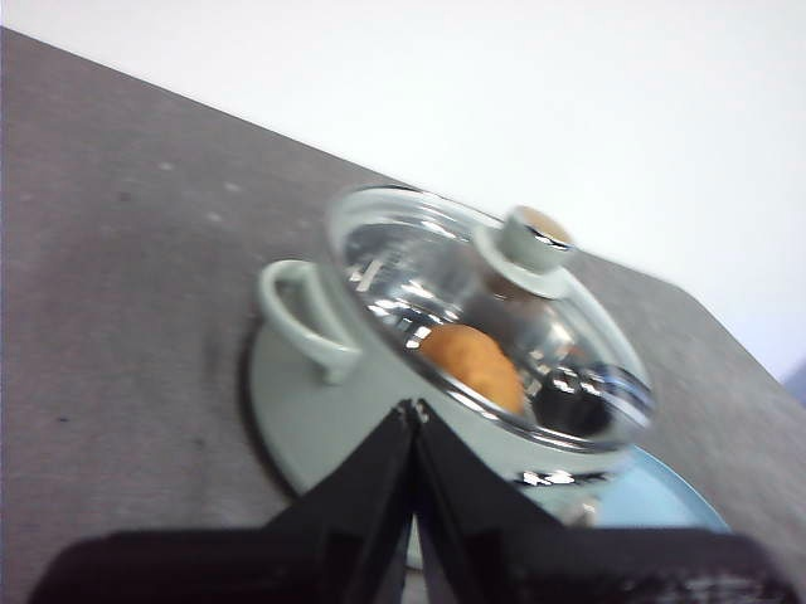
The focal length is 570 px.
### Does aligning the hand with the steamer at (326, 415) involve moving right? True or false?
false

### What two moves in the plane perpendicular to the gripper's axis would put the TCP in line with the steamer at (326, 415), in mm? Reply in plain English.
To center the steamer at (326, 415) on the tool axis, the gripper moves 44 millimetres left and 87 millimetres down.

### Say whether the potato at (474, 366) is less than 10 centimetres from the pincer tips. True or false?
false

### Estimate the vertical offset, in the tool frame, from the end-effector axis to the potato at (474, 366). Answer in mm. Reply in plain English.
The up/down move of the end effector in its own frame that lines it up with the potato at (474, 366) is 89 millimetres down.

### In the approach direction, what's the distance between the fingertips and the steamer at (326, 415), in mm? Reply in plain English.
The along-axis distance from the fingertips to the steamer at (326, 415) works out to 142 millimetres.

